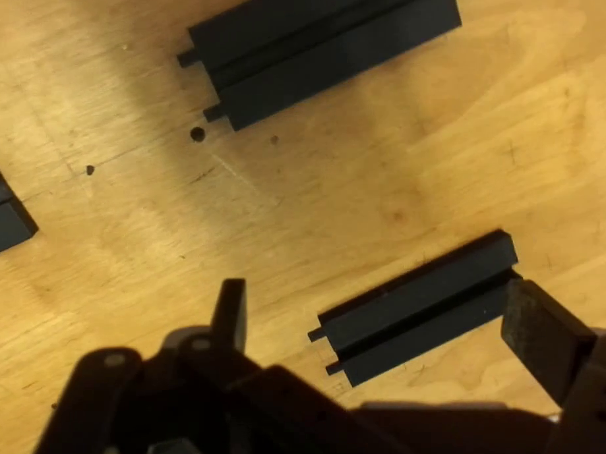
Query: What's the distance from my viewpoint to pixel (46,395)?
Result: Around 34 centimeters.
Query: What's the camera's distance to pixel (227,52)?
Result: Around 28 centimeters.
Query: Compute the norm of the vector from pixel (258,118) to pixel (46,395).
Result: Around 25 centimeters.
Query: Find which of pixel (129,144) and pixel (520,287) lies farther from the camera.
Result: Pixel (129,144).
